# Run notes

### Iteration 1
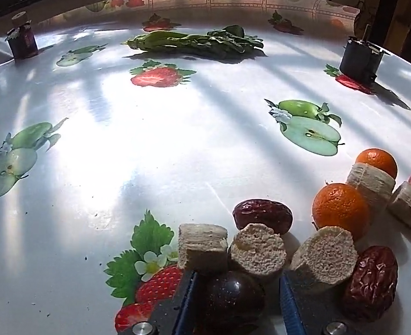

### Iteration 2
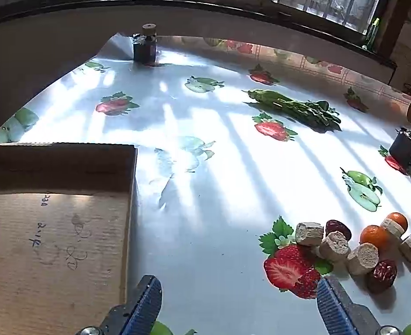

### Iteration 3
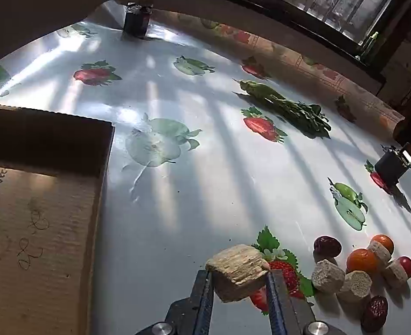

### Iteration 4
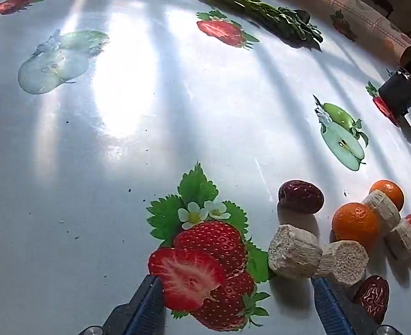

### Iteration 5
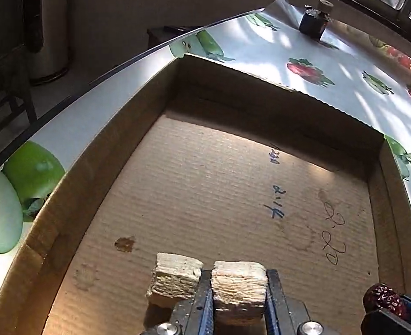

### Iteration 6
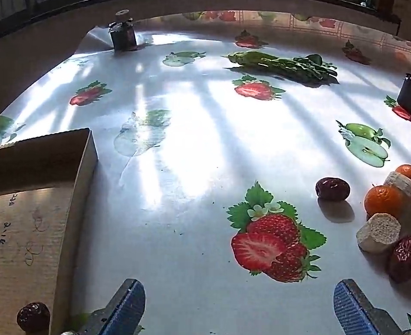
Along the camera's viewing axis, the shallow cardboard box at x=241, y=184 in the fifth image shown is 180 mm out.
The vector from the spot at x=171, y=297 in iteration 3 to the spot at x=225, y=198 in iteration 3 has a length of 117 mm.
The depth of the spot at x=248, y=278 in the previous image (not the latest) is 105 mm.
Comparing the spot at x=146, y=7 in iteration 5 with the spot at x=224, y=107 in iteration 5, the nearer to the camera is the spot at x=224, y=107 in iteration 5.
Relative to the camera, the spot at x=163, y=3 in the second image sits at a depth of 1121 mm.
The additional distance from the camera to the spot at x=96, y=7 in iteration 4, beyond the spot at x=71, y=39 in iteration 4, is 40 mm.
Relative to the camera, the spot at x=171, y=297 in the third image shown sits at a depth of 173 mm.
